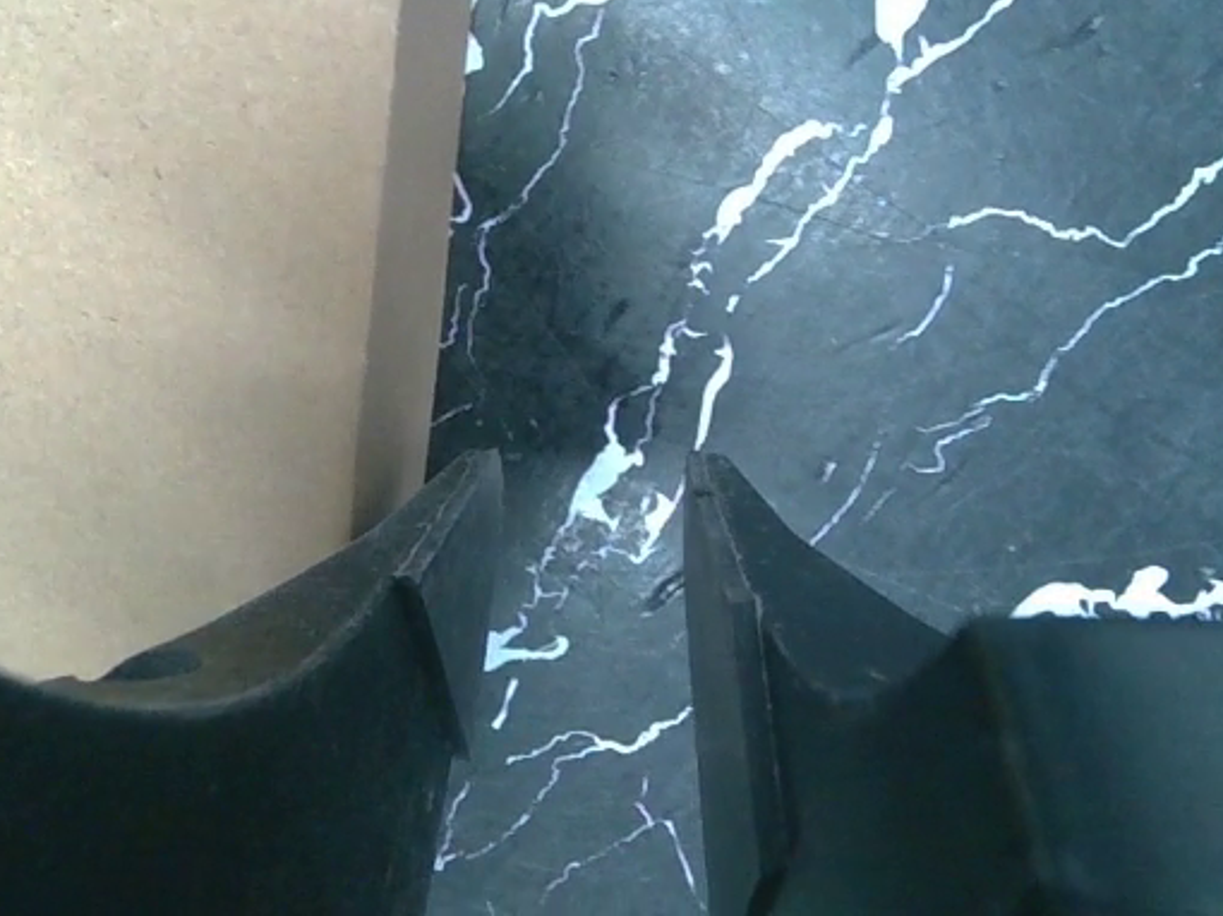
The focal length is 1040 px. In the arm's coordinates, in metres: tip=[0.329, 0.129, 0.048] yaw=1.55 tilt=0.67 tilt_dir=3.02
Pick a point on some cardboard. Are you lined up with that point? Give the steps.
Cardboard: at (49, 5)
Going straight down, the gripper lands at: (577, 412)
Offset right in the picture ≈ -0.078 m
Offset up in the picture ≈ 0.067 m
Picture right, in the arm's axes = (cos(yaw), sin(yaw)) = (cos(1.55), sin(1.55)) = (0.021, 1.000)
Picture up, in the arm's axes = (-sin(yaw), cos(yaw)) = (-1.000, 0.021)
Move = offset right × picture right + offset up × picture up = -0.078 × (0.021, 1.000) + 0.067 × (-1.000, 0.021) = (-0.069, -0.077) m
New position = tip + move = (0.329, 0.129) + (-0.069, -0.077) = (0.260, 0.052) m
Length of the move = √((-0.069)² + (-0.077)²) = 0.103 m
Lined up (within 0.02 m)? 0.103 ≥ 0.02, so no
